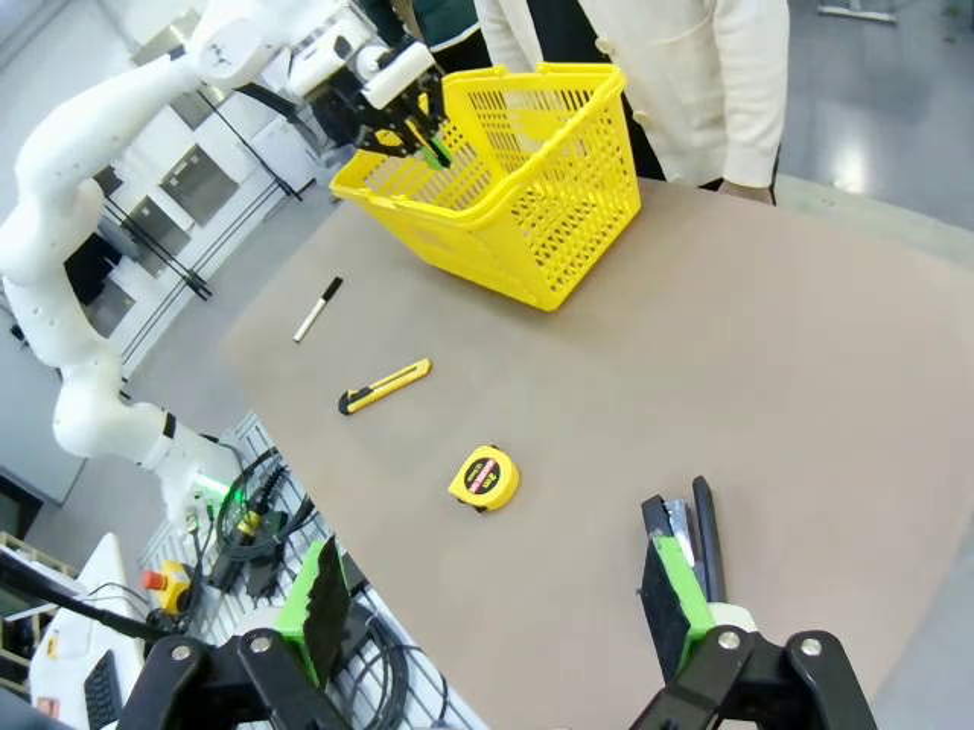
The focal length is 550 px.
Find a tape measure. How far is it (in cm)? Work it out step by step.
Position in the image: (489, 478)
Edges: (470, 505), (504, 455)
Apparent size = √((504 − 470)² + (505 − 455)²) = 60 px
Actual size ≈ 5.8 cm
Depth = focal length × actual size / apparent size = 550 × 5.8 / 60 = 53.2 cm
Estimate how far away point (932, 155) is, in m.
1.408
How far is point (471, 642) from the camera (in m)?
0.452
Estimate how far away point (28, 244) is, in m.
0.523
